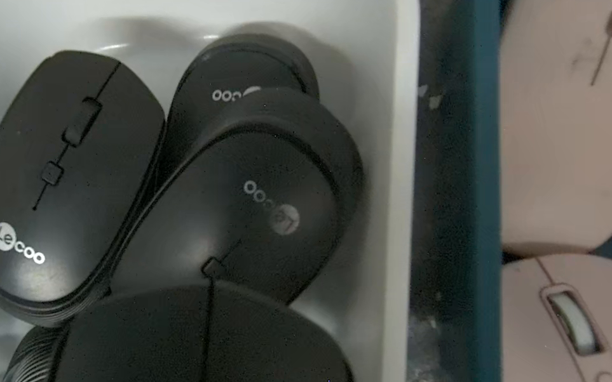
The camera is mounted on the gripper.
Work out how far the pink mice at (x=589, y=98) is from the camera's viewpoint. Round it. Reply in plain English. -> 17 centimetres from the camera.
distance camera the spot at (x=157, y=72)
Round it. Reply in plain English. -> Roughly 19 centimetres.
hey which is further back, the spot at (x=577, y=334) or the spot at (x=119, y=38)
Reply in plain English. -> I'd go with the spot at (x=119, y=38).
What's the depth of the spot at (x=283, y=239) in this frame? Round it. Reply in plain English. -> Around 13 centimetres.
